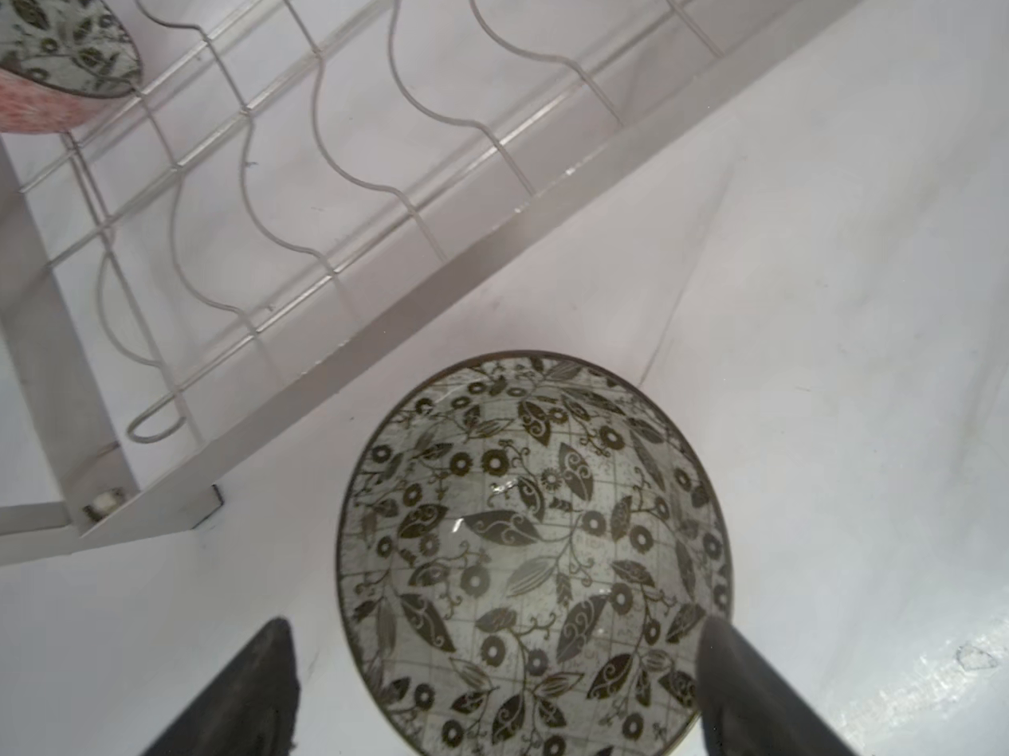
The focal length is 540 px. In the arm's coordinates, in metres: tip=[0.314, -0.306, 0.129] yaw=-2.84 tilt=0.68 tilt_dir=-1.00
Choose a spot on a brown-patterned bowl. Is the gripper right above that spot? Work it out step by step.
Brown-patterned bowl: at (534, 569)
Where the gripper would land: (556, 554)
Error right in the image ≈ -0.008 m
Error up in the image ≈ -0.006 m
Image right, in the arm's axes = (cos(yaw), sin(yaw)) = (cos(-2.84), sin(-2.84)) = (-0.955, -0.297)
Image up, in the arm's axes = (-sin(yaw), cos(yaw)) = (0.297, -0.955)
Move = error right · image right + error up · image up = -0.008 · (-0.955, -0.297) + (-0.006) · (0.297, -0.955) = (0.006, 0.008) m
New position = tip + move = (0.314, -0.306) + (0.006, 0.008) = (0.320, -0.298) m
Distance to move = √(0.006² + 0.008²) = 0.010 m
Lined up (within 0.02 m)? 0.010 < 0.02, so yes
